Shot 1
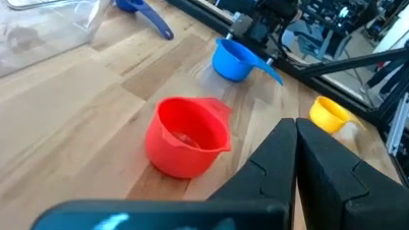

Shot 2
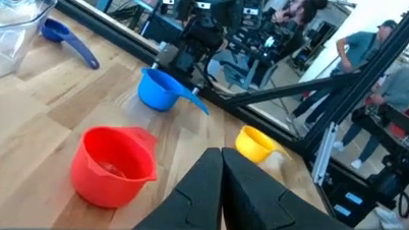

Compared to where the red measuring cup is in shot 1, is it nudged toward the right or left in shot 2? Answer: left
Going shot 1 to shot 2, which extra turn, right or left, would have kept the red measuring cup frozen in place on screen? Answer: left
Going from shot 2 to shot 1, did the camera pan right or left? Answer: left
